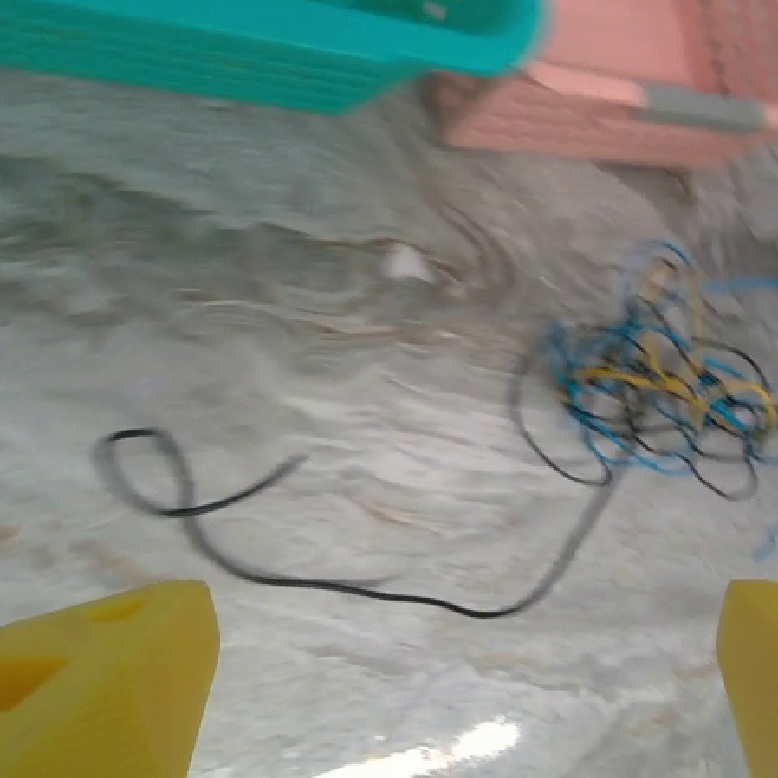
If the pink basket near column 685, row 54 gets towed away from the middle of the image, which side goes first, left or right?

Right.

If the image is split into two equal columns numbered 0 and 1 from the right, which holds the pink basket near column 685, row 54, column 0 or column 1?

Column 0.

